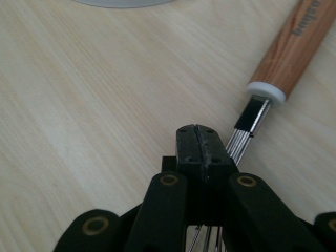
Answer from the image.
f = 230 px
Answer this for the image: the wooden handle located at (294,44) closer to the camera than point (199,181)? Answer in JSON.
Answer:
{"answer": false}
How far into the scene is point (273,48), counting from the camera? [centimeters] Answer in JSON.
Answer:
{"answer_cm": 12.4}
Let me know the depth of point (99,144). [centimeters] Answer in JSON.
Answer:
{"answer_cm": 13.4}
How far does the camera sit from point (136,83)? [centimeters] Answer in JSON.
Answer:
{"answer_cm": 14.0}
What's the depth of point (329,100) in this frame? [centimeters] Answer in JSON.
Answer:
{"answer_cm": 12.5}
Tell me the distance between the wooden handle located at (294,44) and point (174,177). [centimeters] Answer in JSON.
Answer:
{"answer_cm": 10.0}
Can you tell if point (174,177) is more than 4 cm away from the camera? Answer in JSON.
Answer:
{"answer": true}
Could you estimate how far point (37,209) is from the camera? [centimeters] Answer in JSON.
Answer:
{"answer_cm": 13.0}
